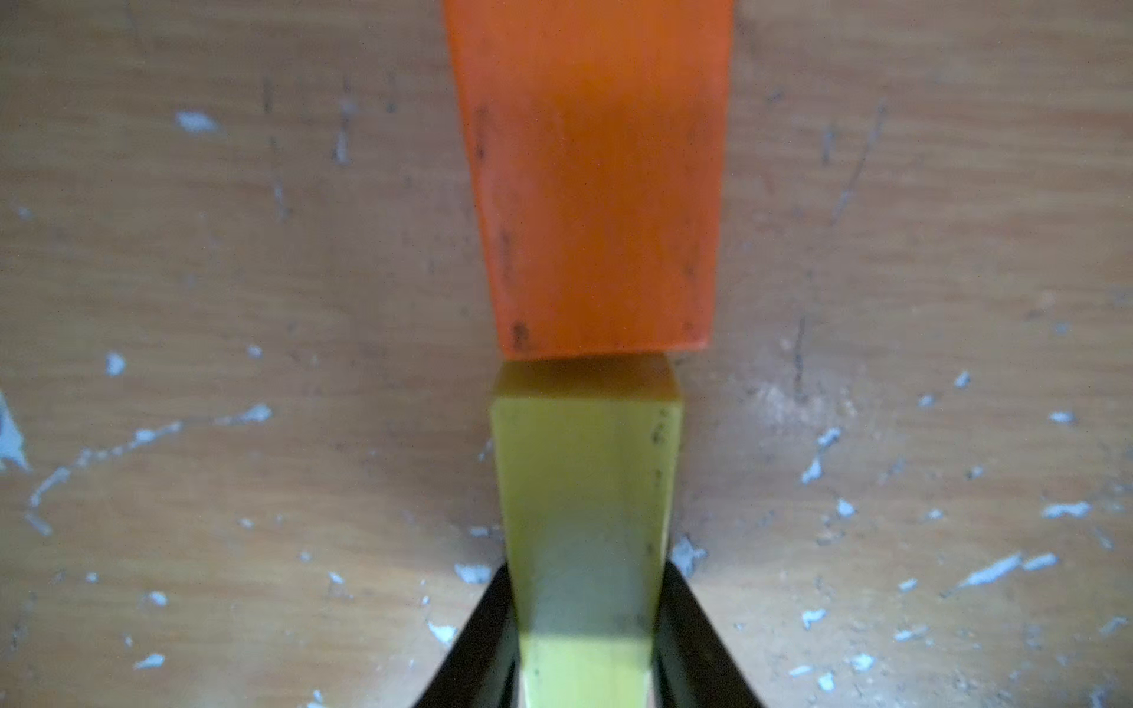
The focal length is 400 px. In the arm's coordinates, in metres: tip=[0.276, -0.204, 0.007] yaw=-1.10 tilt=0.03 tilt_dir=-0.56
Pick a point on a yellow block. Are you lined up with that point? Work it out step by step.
Yellow block: pixel (576, 642)
Spot straight below the gripper: (580, 583)
Error right in the picture ≈ -0.002 m
Error up in the picture ≈ 0.001 m
Picture right, in the arm's axes = (cos(yaw), sin(yaw)) = (cos(-1.10), sin(-1.10)) = (0.454, -0.891)
Picture up, in the arm's axes = (-sin(yaw), cos(yaw)) = (0.891, 0.454)
Move = error right · picture right + error up · picture up = -0.002 · (0.454, -0.891) + 0.001 · (0.891, 0.454) = (0.000, 0.002) m
Target = tip + move = (0.276, -0.204) + (0.000, 0.002) = (0.276, -0.202) m
Distance to move = √(0.000² + 0.002²) = 0.002 m
Lined up (within 0.02 m)? 0.002 < 0.02, so yes
